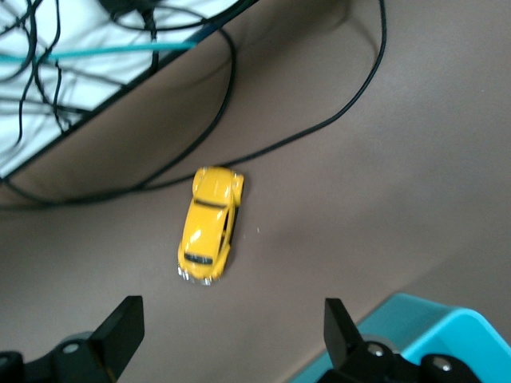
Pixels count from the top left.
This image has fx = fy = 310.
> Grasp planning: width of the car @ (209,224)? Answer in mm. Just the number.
46
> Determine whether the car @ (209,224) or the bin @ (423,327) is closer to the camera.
bin
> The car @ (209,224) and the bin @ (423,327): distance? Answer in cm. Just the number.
18.5
